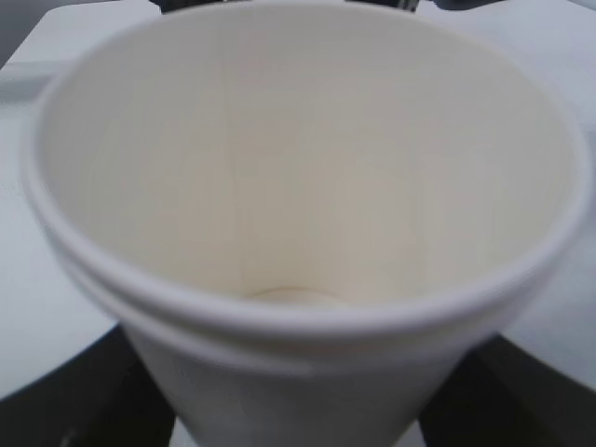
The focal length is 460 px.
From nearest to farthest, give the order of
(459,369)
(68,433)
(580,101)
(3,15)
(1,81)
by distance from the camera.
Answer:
(68,433) < (459,369) < (580,101) < (1,81) < (3,15)

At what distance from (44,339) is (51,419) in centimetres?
13.9

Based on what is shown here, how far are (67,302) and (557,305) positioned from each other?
0.202 m

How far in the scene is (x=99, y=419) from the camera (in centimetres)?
6.2

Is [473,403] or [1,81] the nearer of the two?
[473,403]

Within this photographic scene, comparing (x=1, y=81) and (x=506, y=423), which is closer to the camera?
(x=506, y=423)

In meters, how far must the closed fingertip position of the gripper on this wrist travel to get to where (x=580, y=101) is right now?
0.311

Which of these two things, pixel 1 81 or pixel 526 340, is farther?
pixel 1 81

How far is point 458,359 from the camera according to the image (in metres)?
0.082

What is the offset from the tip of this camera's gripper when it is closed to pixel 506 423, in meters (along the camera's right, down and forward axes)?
(0.030, 0.005, -0.056)

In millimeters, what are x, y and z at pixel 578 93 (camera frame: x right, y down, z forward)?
(209, -85, 345)

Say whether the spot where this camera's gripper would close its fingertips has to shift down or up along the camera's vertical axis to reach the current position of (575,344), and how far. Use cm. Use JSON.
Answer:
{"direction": "down", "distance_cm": 2.5}

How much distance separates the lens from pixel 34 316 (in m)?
0.190

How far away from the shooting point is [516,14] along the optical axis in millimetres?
490

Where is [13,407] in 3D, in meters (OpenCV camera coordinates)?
(-0.040, 0.028, 0.064)

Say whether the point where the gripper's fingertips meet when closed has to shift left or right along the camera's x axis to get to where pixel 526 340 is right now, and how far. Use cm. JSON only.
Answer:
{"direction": "right", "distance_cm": 8.6}

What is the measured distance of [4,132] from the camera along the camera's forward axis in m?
0.322

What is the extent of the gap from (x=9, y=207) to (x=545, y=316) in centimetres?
27.0

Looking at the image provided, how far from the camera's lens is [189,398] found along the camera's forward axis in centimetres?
7.8

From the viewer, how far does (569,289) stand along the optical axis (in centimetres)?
19.2

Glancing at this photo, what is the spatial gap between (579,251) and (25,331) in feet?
0.786

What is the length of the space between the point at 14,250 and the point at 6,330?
0.053 m

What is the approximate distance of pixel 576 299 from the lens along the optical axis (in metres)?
0.187

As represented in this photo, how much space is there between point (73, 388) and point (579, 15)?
1.883 ft

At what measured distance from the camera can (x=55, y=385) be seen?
7.1 cm

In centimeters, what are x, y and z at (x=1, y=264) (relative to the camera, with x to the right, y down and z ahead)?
(-14.1, 2.7, 21.7)

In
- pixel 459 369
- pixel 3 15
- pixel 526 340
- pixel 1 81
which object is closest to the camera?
pixel 459 369
